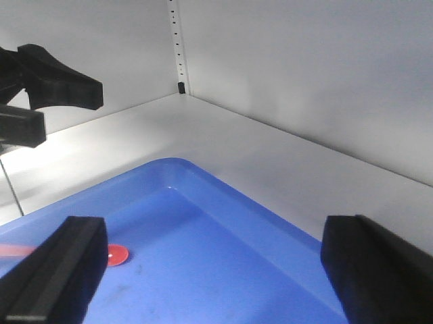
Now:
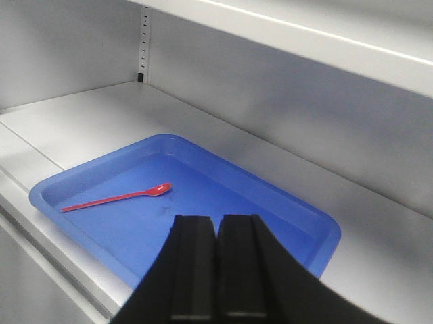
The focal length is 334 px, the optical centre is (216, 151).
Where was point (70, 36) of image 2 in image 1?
[78, 51]
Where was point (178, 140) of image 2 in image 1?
[181, 167]
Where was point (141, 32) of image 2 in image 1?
[172, 33]
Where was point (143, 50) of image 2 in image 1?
[178, 54]
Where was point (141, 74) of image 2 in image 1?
[182, 84]
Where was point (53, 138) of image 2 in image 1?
[41, 175]
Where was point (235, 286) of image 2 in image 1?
on the gripper
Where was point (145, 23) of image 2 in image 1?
[173, 21]
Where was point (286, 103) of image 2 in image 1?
[363, 88]
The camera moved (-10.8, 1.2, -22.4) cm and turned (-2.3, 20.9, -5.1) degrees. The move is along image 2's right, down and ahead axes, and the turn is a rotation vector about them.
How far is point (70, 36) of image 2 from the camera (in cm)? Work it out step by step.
Match in image 1: (78, 51)
Lens distortion: small
Corrected for the turn = (78, 51) rotated by (2.3, -20.9, 5.1) degrees = (-89, -15)
Disparity in x = -89 - 70 = -159 px
Pixels from centre = -89 - 216 = -305 px
Depth = (focal length · move right - pixels from centre · move ahead) / disparity = (334 · (-10.8) - (-305) · (-22.4)) / (-159) = (-3607.2 - 6832) / (-159) = -10439.2 / (-159) = 65.7 cm
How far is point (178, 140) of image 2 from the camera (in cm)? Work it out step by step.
Match in image 1: (181, 167)
Lens distortion: small
Corrected for the turn = (181, 167) rotated by (2.3, -20.9, 5.1) degrees = (46, 145)
Disparity in x = 46 - 178 = -132 px
Pixels from centre = 46 - 216 = -170 px
Depth = (focal length · move right - pixels from centre · move ahead) / disparity = (334 · (-10.8) - (-170) · (-22.4)) / (-132) = (-3607.2 - 3808) / (-132) = -7415.2 / (-132) = 56.2 cm
